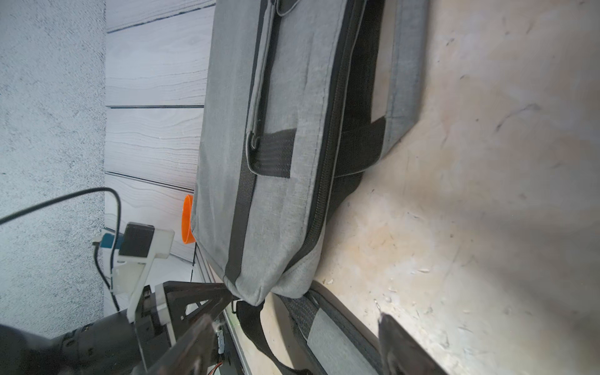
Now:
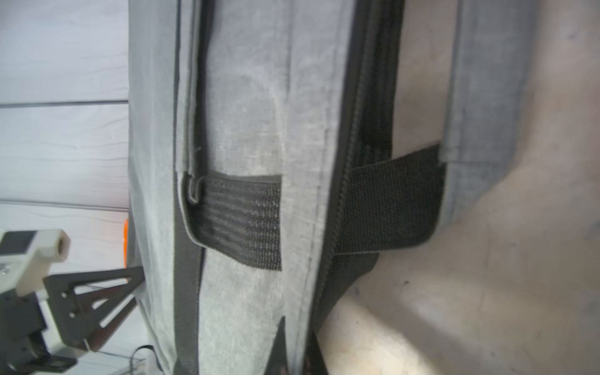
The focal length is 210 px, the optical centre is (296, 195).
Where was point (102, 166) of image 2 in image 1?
[174, 154]
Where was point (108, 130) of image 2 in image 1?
[180, 127]
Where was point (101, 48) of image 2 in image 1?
[182, 68]
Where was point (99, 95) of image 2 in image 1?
[177, 101]
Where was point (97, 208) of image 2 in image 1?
[166, 186]
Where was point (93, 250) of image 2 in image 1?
[160, 219]
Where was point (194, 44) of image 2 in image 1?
[267, 64]
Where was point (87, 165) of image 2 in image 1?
[164, 152]
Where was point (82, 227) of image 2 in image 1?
[155, 199]
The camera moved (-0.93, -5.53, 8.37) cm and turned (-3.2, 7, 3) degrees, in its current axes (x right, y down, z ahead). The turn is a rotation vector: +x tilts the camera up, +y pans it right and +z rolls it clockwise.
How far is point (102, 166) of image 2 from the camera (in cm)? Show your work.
Match in image 1: (174, 154)
Lens distortion: small
Corrected for the turn = (174, 154) rotated by (3.2, -7, -3) degrees = (132, 145)
Disparity in x = 132 - 102 = 30 px
Pixels from centre = 132 - 296 = -164 px
Depth = (focal length * move right - pixels from centre * move ahead) / disparity = (210 * (-0.93) - (-164) * 8.37) / 30 = (-195.3 - (-1372.68)) / 30 = 1177.38 / 30 = 39.2 cm
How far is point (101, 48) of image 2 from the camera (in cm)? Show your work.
Match in image 1: (182, 68)
Lens distortion: small, but non-square pixels can throw off triangulation
Depth by eye: about 34.5 cm
